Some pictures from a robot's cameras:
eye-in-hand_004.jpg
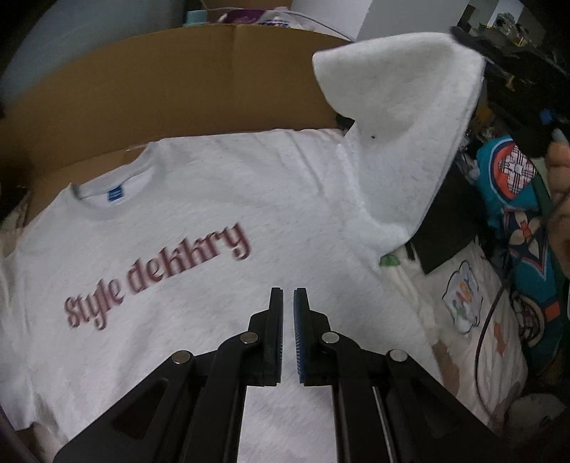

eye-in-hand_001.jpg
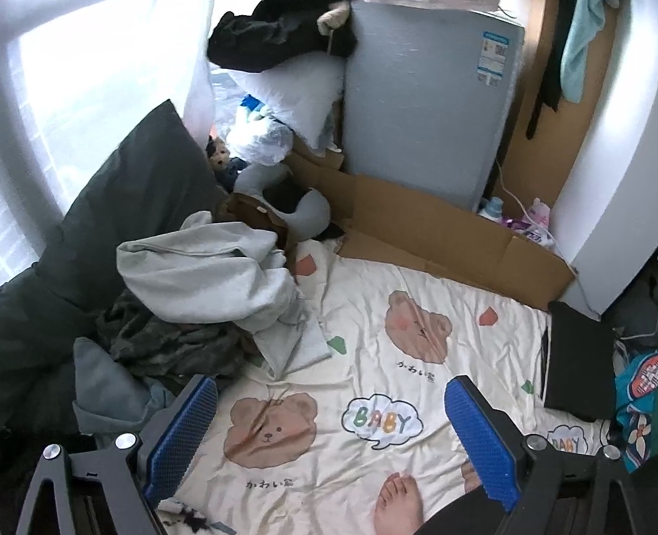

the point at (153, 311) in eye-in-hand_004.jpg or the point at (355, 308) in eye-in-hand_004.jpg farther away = point at (355, 308) in eye-in-hand_004.jpg
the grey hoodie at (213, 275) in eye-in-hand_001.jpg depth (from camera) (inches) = 24
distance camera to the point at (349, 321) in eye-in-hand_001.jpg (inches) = 30
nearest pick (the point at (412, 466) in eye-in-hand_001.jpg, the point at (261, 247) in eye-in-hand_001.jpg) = point at (412, 466) in eye-in-hand_001.jpg
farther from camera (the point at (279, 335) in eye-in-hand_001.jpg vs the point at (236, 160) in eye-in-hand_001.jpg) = point at (236, 160) in eye-in-hand_001.jpg
